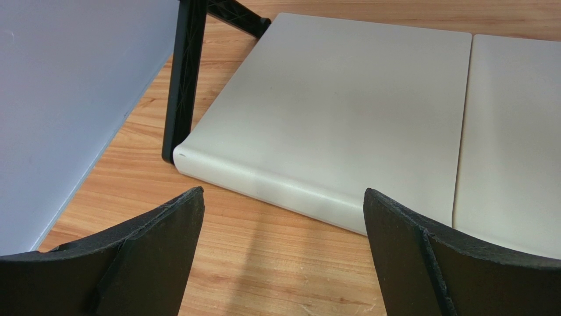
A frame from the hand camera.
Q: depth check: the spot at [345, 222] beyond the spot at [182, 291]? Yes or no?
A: yes
